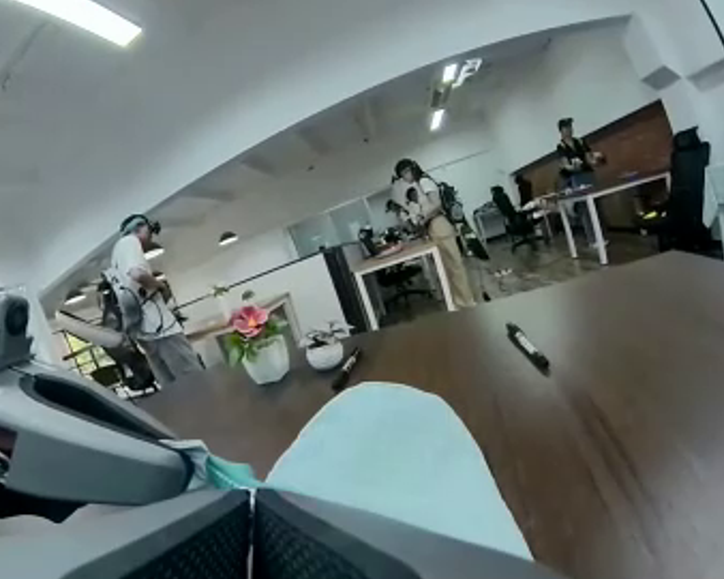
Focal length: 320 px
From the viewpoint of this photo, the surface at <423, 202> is 309 cm away.
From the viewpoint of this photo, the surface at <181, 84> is 263 cm away.
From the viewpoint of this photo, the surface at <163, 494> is 10 cm away.
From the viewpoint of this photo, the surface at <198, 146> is 275 cm away.
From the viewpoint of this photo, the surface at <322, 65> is 256 cm away.
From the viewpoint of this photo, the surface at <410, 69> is 251 cm away.
